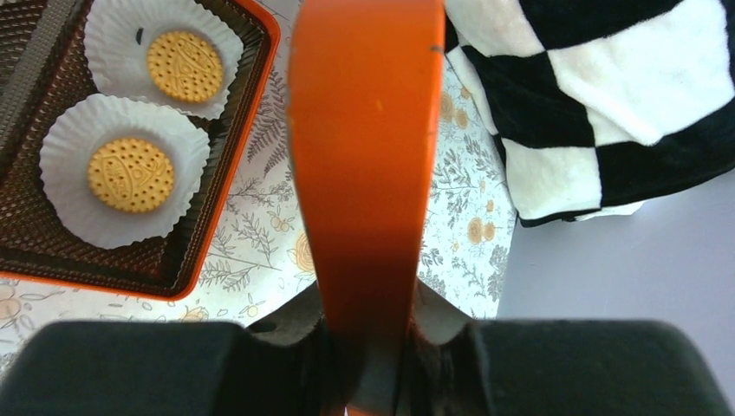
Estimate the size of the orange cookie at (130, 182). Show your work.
Real span ≈ 4.7 cm
Edges: (130, 138), (130, 211)
Apparent span = 211 − 138 = 73 px
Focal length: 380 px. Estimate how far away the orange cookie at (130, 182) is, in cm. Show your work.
Depth = focal length × real span / apparent span = 380 × 4.7 / 73 = 24.5 cm
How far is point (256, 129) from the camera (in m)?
0.311
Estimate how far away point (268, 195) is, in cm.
32.1
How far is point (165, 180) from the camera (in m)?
0.250
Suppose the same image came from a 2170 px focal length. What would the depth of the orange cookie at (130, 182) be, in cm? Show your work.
Depth = focal length × real span / apparent span = 2170 × 4.7 / 73 = 139.7 cm
